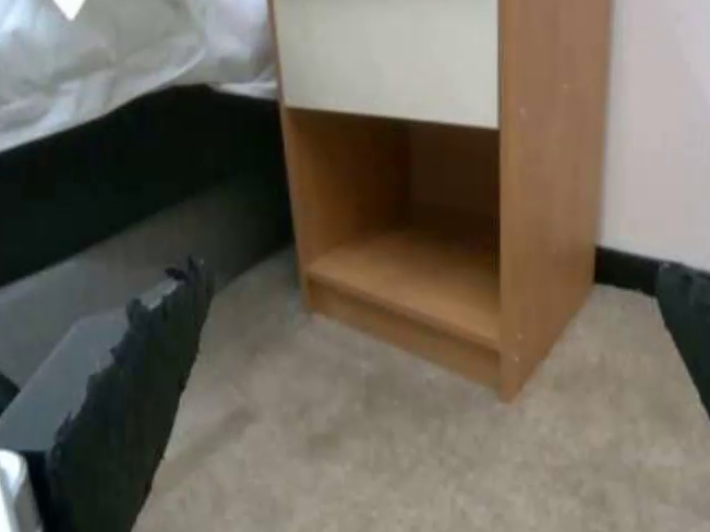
In this picture, how far from the camera is the spot at pixel [621, 494]? Answer: 55.1 cm.
What's the distance to the spot at pixel [526, 116] from the camera position? Answer: 61.3 cm.
Which is closer to the camera if you compare the spot at pixel [456, 135] and the spot at pixel [519, 328]? Answer: The spot at pixel [519, 328].
Can you measure the spot at pixel [62, 46] to the spot at pixel [644, 184]? Answer: 81.3 cm.
